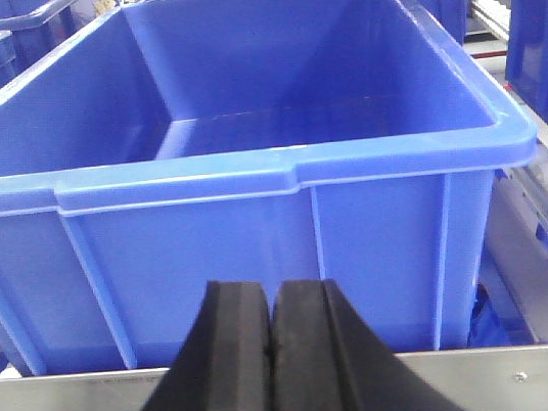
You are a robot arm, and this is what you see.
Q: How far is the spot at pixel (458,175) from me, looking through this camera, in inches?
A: ~10.1 in
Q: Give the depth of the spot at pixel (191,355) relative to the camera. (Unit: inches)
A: ~3.5 in
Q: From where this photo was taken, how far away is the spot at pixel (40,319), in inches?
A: ~13.1 in
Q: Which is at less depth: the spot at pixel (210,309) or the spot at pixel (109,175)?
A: the spot at pixel (210,309)
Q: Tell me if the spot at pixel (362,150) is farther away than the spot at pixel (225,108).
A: no
